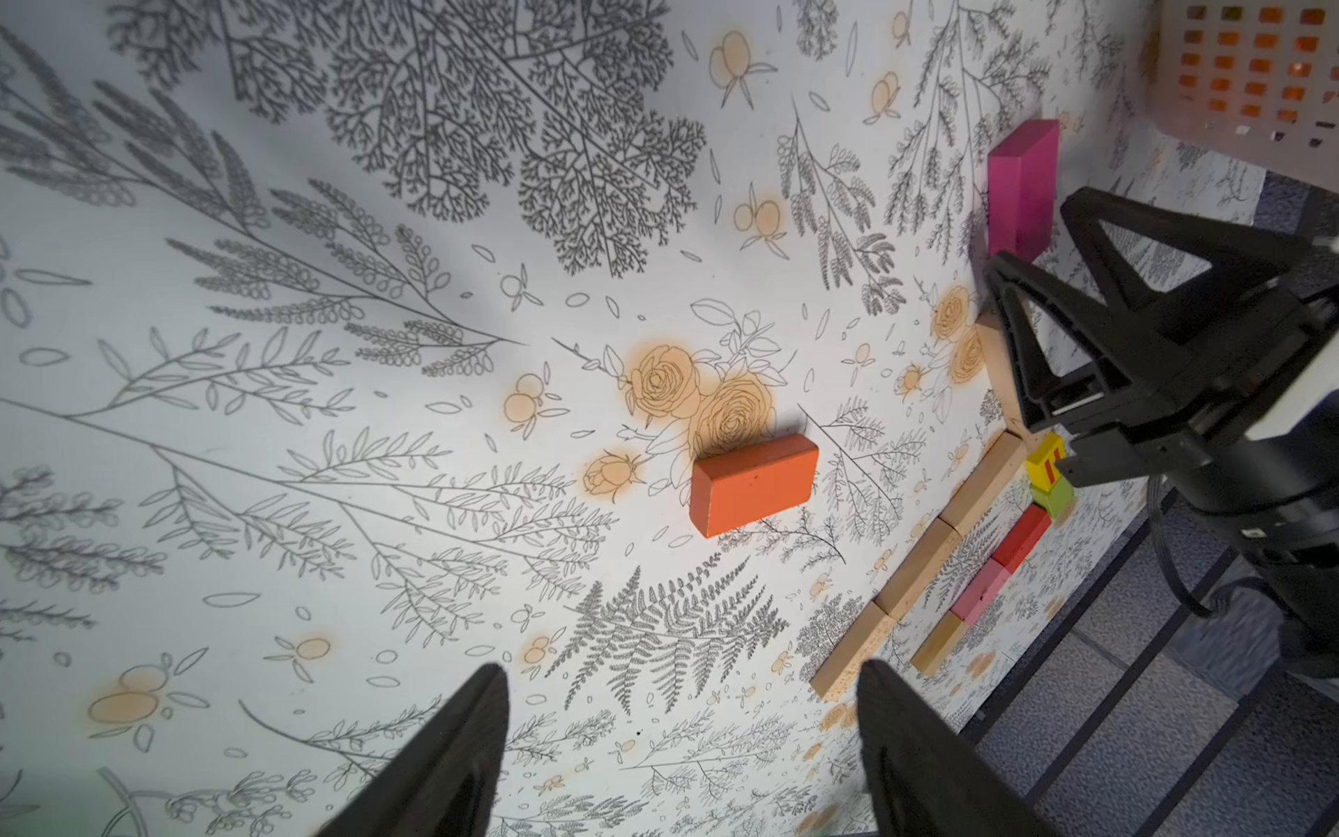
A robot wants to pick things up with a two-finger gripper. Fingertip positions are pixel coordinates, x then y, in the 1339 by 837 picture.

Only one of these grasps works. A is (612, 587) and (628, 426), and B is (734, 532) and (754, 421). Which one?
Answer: B

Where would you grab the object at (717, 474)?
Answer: [[746, 534], [761, 409]]

